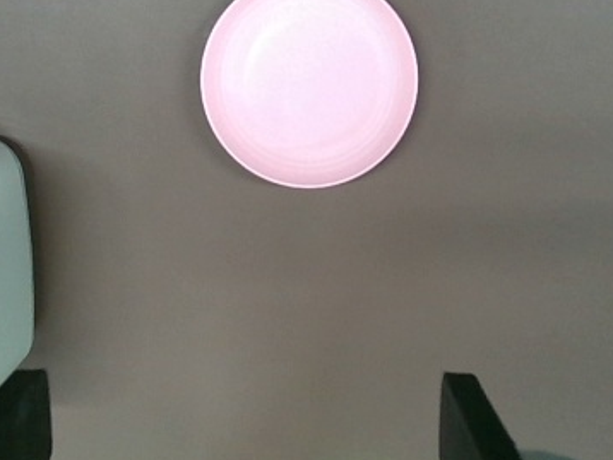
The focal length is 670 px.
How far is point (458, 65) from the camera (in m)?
0.625
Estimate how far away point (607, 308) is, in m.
0.664
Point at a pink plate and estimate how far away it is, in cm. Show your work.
Position in the image: (309, 69)
Edges: (201, 79), (416, 79)
Apparent size = 416 - 201 = 215 px
Physical size ≈ 19.9 cm
Distance from the camera = focal length · physical size / apparent size = 670 · 19.9 / 215 = 62.0 cm
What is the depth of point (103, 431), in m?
0.711
